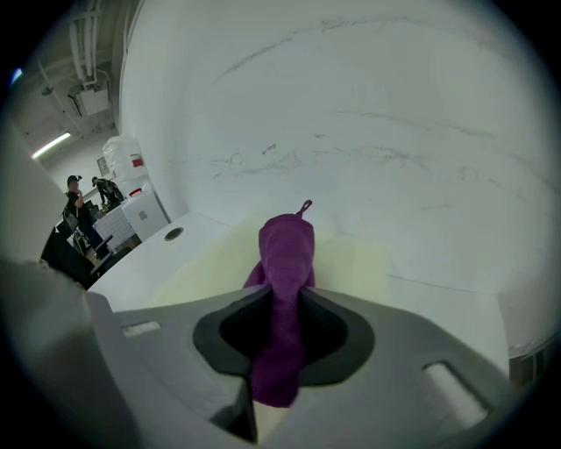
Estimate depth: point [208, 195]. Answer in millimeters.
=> 333 millimeters
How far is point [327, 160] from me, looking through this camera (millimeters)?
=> 139 millimeters
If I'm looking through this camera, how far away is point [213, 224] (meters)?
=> 0.366 meters
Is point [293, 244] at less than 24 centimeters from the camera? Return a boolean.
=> true
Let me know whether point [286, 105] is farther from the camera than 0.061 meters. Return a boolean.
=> true
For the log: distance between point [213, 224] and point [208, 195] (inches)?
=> 3.4 inches
